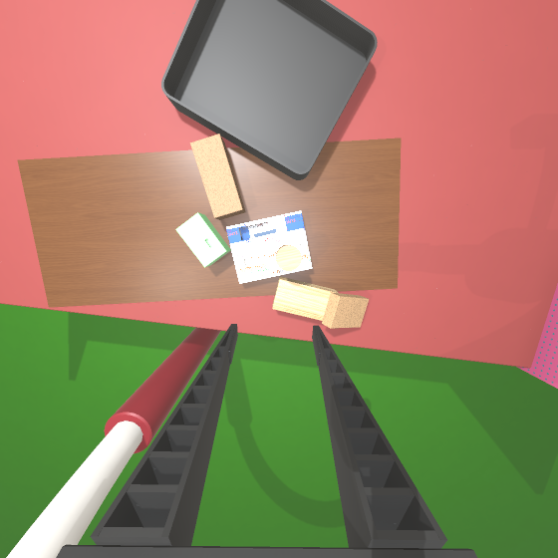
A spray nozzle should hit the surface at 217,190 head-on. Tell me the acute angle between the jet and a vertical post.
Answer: 0°.
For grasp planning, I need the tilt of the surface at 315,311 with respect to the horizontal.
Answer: 0°.
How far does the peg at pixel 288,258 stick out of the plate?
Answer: 64 mm.
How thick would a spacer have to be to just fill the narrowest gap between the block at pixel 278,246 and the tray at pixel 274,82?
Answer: 51 mm.
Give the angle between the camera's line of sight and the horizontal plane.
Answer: 81°.
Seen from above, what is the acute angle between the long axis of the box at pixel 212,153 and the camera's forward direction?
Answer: 15°.
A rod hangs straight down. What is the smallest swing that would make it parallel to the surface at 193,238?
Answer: 90°.
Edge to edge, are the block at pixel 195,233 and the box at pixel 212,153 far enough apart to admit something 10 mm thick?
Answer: Yes.
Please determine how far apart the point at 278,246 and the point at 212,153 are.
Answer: 170 mm.
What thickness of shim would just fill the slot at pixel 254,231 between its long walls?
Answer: 21 mm.
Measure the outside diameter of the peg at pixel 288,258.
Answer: 36 mm.
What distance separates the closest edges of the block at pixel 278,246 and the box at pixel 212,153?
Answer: 16 mm.
